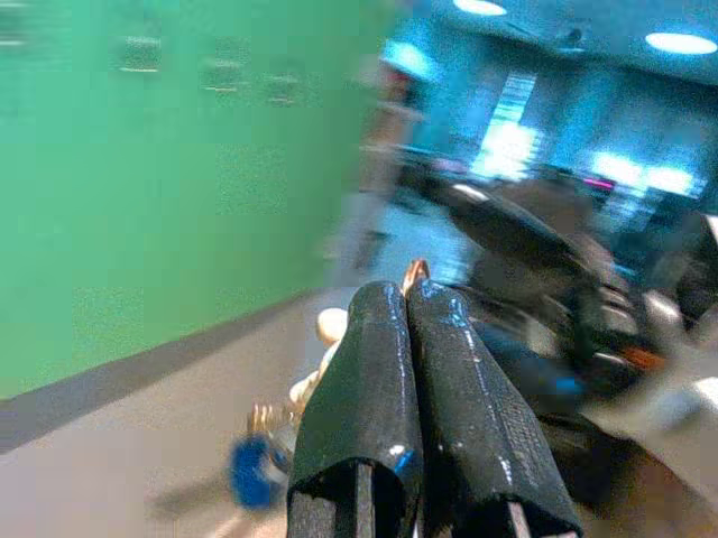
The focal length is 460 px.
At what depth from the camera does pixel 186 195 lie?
1.510 feet

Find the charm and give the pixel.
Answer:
(331, 323)

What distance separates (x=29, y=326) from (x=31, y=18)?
0.23 meters

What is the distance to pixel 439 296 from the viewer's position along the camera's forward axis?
87 millimetres

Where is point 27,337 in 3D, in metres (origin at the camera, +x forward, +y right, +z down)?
(0.376, -0.276, 0.057)

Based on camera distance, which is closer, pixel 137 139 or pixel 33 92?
pixel 33 92

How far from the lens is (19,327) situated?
36.6 cm

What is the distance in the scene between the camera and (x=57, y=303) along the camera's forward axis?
0.39 metres

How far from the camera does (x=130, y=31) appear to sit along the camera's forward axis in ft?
1.14

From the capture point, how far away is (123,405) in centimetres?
53.1

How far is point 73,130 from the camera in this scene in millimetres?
340

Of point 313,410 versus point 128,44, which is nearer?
point 313,410

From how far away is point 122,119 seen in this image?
0.37 m

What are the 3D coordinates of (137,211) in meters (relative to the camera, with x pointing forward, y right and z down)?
(0.418, -0.206, -0.053)

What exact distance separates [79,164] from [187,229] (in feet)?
0.45

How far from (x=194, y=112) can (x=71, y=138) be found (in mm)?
117

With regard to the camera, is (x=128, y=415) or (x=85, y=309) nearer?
(x=85, y=309)

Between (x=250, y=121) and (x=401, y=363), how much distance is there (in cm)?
47.8
